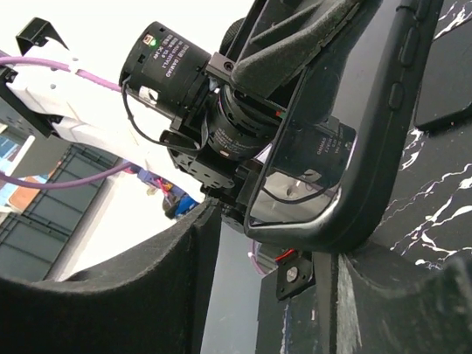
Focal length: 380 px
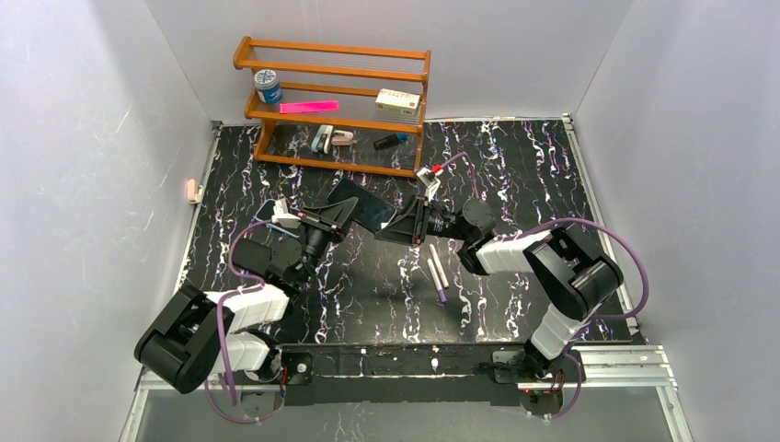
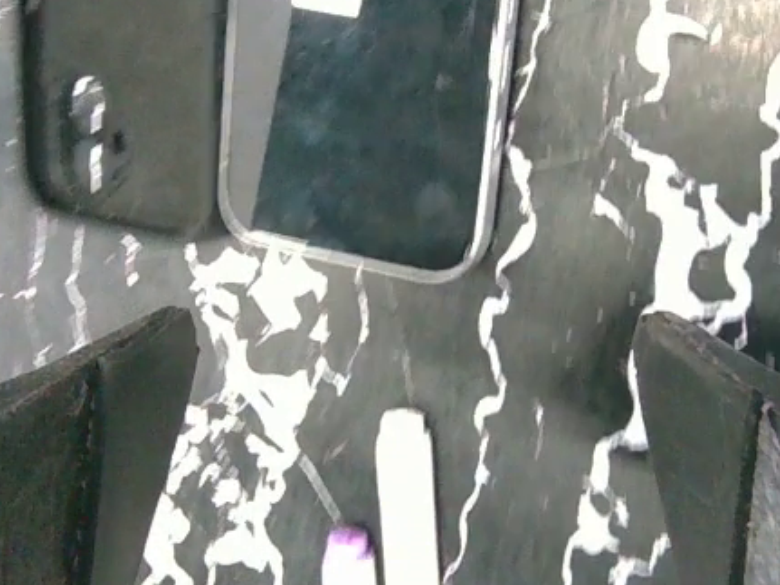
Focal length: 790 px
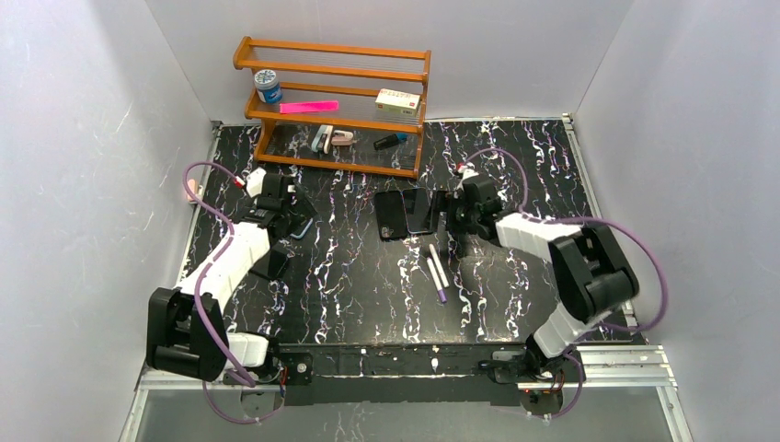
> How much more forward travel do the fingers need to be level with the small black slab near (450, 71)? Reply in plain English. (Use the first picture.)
Ignoring sideways offset, the small black slab near (450, 71) is ahead of the fingertips along the gripper's pointing direction by 0.270 m.
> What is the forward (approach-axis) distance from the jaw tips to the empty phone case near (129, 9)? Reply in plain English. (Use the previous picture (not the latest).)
The approach-axis offset between the TCP and the empty phone case near (129, 9) is 0.102 m.
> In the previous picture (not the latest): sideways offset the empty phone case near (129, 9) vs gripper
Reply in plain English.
The lateral offset of the empty phone case near (129, 9) from the gripper fingertips is 0.078 m to the left.
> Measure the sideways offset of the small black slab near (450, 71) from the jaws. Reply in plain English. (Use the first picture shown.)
The lateral offset of the small black slab near (450, 71) from the gripper fingertips is 0.202 m to the right.
